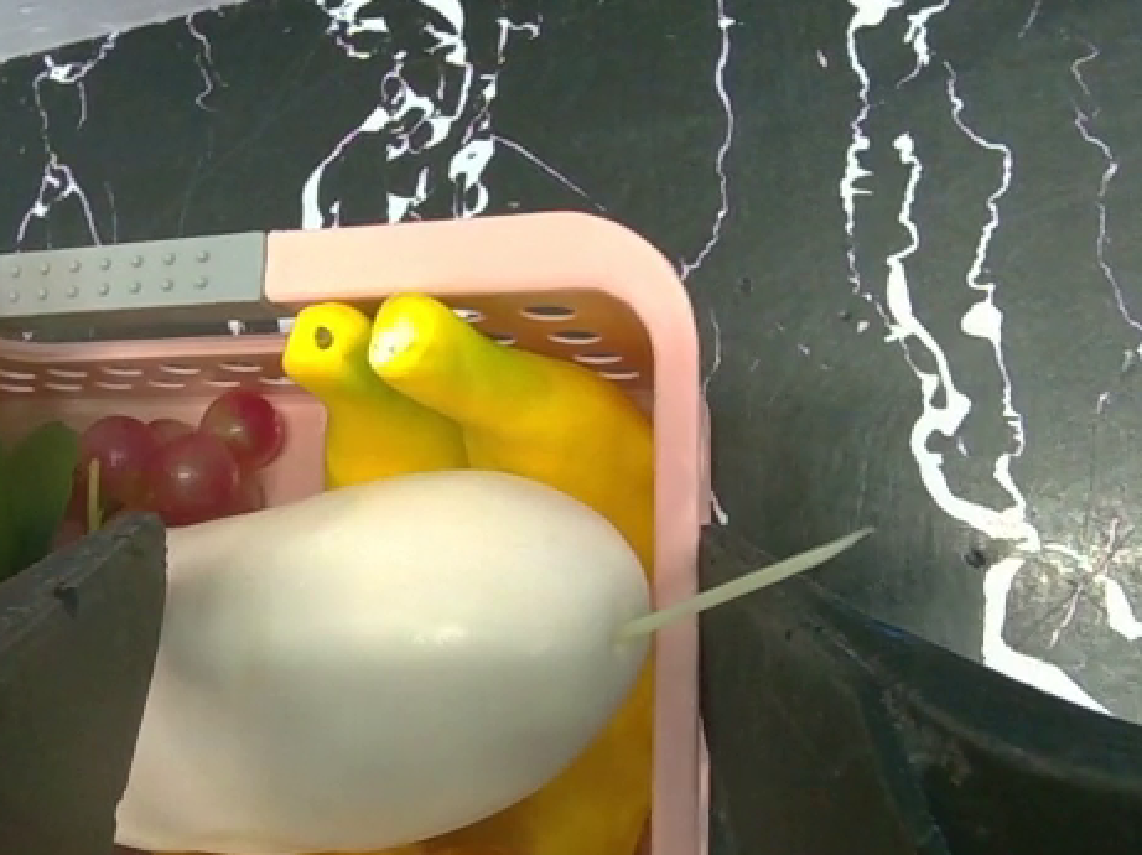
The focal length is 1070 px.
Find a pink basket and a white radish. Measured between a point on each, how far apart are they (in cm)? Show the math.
Pink basket: at (551, 276), depth ≈ 14.9 cm
White radish: at (405, 620), depth ≈ 12.7 cm
Difference in the image plane ≈ 4.8 cm
Depth difference = 14.9 - 12.7 = 2.2 cm
Total distance = √(difference in the image plane² + depth difference²) = √(4.8² + 2.2²) = 5.3 cm
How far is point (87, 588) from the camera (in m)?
0.121
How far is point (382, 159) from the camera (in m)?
0.254
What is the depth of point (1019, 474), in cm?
19.8
